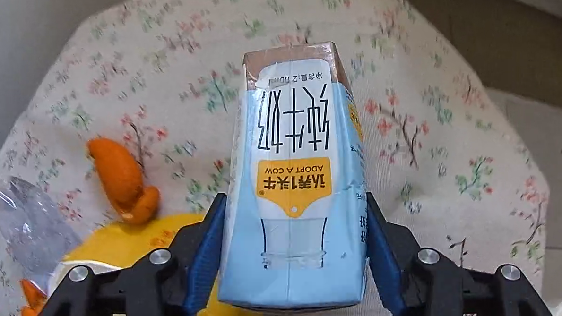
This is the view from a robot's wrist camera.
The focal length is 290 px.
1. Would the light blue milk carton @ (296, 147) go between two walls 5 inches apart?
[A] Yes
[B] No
A
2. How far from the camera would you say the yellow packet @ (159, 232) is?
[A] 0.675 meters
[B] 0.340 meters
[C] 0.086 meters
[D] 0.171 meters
D
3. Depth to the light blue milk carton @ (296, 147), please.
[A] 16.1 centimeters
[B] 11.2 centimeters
B
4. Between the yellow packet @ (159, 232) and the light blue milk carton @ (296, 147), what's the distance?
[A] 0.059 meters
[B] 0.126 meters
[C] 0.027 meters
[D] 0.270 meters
B
